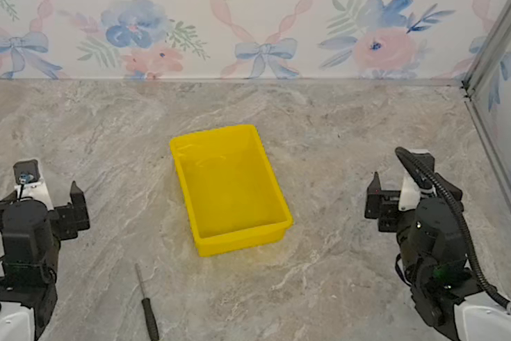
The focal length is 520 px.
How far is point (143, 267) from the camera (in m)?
0.937
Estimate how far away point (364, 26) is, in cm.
114.4
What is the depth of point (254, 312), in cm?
88.9
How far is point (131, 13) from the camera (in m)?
1.118
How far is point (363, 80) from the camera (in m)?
1.260
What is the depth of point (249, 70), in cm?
124.6
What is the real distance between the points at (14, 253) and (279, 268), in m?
0.482
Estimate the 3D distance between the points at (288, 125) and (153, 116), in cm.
30.1
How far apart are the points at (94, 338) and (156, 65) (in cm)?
62.5
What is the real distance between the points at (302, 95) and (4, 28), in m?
0.689
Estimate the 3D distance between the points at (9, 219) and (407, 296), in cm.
67.8
